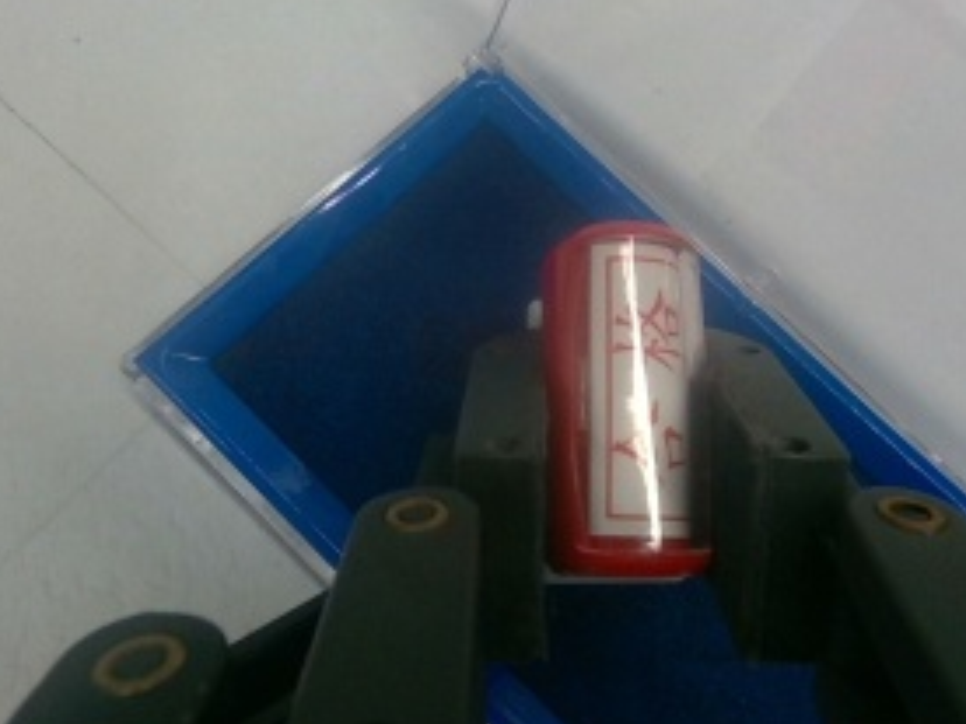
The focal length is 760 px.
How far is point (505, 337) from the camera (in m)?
0.130
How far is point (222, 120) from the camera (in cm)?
15.2
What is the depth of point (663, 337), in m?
0.094
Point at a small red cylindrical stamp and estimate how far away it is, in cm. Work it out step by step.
Position in the image: (624, 302)
Edge pixels: (620, 221), (630, 575)
Apparent size = sqrt((630 - 620)**2 + (575 - 221)**2) = 354 px
Actual size ~ 4.4 cm
Distance from the camera = focal length * actual size / apparent size = 760 * 4.4 / 354 = 9.4 cm
